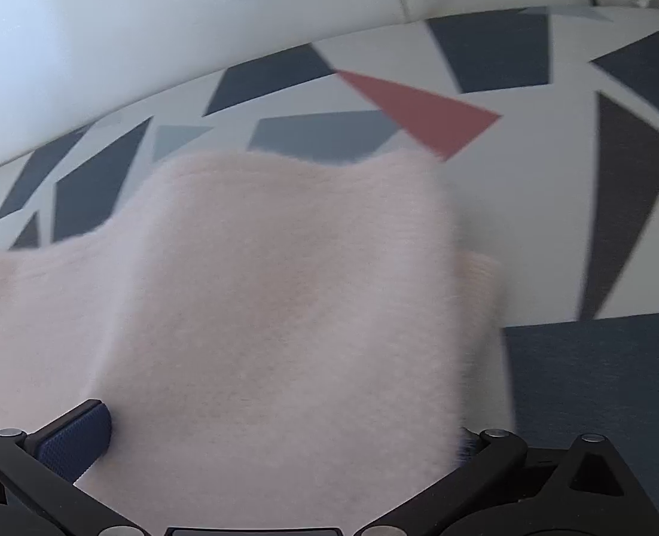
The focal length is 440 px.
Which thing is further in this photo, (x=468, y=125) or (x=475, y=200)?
(x=468, y=125)

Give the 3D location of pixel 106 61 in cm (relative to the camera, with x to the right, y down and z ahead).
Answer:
(-21.0, -21.0, 36.6)

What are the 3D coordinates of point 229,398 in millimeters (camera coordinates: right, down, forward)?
(-29, 39, 126)

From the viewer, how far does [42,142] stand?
1.453 ft

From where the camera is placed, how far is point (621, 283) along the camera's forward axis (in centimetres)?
15.7

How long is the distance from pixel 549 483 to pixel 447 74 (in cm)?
26.2

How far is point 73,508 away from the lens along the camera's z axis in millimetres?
55

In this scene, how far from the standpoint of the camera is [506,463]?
0.079m

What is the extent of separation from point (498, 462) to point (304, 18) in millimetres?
363

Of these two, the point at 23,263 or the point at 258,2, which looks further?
the point at 258,2

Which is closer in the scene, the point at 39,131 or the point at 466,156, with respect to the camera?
the point at 466,156

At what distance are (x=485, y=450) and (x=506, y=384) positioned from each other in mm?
74

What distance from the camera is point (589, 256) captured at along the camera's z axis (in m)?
0.169

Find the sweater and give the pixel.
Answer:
(275, 313)

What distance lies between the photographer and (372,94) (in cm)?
27.7

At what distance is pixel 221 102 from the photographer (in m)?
0.333

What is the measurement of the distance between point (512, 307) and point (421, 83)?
0.554 ft

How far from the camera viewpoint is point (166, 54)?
36.6cm
